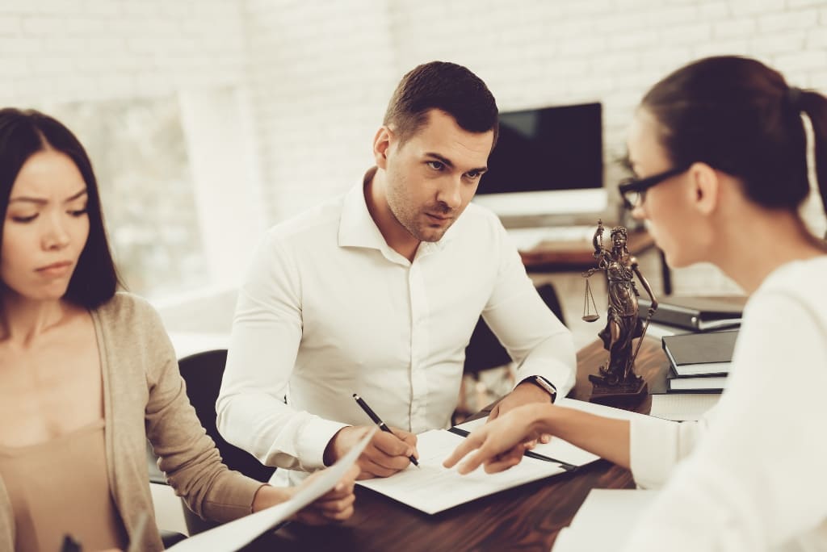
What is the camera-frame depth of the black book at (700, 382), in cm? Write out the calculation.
Edges: (666, 383), (725, 383)
Actual size parallel to the image plane ~ 11.1 cm
Apparent size = 725 - 666 = 59 px
Focal length ~ 760 px
Depth = focal length * actual size / apparent size = 760 * 11.1 / 59 = 143.0 cm
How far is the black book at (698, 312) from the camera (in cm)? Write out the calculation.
Edges: (639, 314), (742, 314)
Actual size parallel to the image plane ~ 25.8 cm
Apparent size = 742 - 639 = 103 px
Depth = focal length * actual size / apparent size = 760 * 25.8 / 103 = 190.4 cm
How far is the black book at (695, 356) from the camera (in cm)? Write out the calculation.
Edges: (662, 344), (737, 338)
Actual size parallel to the image plane ~ 15.1 cm
Apparent size = sqrt((737 - 662)**2 + (344 - 338)**2) = 75 px
Depth = focal length * actual size / apparent size = 760 * 15.1 / 75 = 153.0 cm
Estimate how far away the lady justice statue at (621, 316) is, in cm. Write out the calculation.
Edges: (625, 228), (611, 407)
Actual size parallel to the image plane ~ 36.0 cm
Apparent size = sqrt((625 - 611)**2 + (407 - 228)**2) = 180 px
Depth = focal length * actual size / apparent size = 760 * 36.0 / 180 = 152.0 cm
